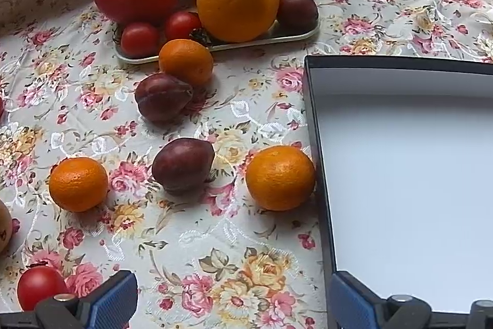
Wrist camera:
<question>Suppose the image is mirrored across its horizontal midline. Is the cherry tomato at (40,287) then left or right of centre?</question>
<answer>left</answer>
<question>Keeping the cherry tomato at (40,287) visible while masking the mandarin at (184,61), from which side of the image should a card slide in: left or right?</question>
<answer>right</answer>
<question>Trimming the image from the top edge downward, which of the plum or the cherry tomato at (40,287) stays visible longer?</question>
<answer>the cherry tomato</answer>
